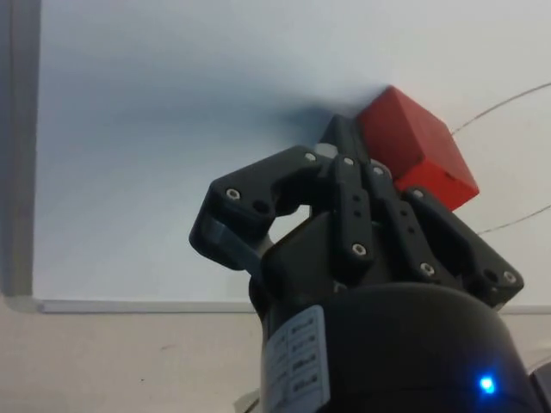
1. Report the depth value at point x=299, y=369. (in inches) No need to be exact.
4 in
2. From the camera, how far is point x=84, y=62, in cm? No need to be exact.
24 cm
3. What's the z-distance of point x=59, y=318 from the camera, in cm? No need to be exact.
41 cm
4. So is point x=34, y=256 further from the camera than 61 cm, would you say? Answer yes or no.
no
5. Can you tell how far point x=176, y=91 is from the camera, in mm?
257 mm
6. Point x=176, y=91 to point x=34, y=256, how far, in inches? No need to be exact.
6 in
